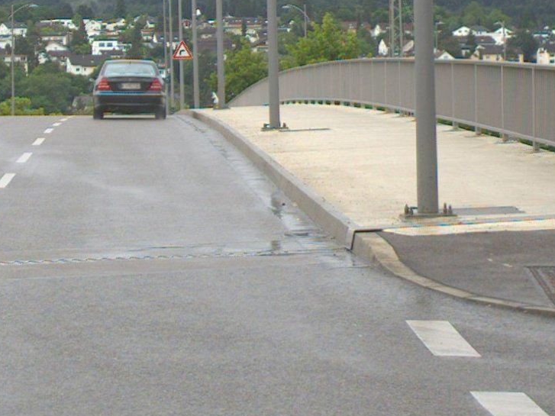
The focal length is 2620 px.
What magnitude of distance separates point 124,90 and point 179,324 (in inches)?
1743

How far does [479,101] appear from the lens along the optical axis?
36818 millimetres

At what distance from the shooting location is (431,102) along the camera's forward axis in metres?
43.1

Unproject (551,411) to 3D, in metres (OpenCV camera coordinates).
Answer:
(1.24, 0.91, 11.97)

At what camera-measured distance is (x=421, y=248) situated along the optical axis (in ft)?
60.5

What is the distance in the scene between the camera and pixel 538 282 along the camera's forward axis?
1699 centimetres

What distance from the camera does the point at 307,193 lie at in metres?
27.0

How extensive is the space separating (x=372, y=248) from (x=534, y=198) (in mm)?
3717

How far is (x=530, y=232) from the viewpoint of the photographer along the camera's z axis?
63.6ft

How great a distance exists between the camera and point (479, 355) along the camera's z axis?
14.3 meters

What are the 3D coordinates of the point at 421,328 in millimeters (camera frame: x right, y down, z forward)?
(842, 705, 15489)

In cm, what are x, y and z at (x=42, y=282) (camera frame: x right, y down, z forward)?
(-155, 49, 1723)

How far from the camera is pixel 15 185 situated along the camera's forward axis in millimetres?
29228

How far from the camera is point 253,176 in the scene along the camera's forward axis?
30.8 m
